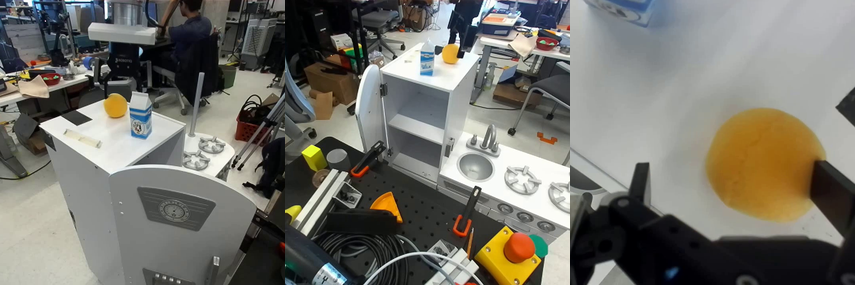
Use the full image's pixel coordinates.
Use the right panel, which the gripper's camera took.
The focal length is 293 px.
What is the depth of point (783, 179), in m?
0.153
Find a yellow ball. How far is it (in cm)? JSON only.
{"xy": [762, 165], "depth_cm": 15.3}
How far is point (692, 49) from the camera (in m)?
0.192
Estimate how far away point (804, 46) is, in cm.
19.9
